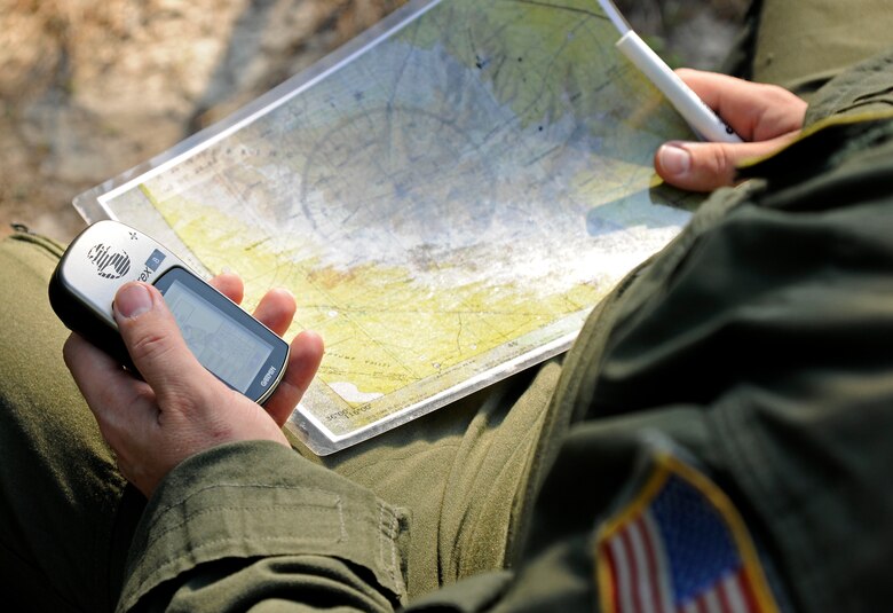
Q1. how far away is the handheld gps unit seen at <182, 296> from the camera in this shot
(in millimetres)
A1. 534 mm

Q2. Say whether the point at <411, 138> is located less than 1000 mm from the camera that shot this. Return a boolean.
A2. True

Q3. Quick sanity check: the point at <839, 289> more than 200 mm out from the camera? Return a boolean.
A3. True

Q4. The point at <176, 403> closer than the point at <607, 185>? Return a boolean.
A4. True

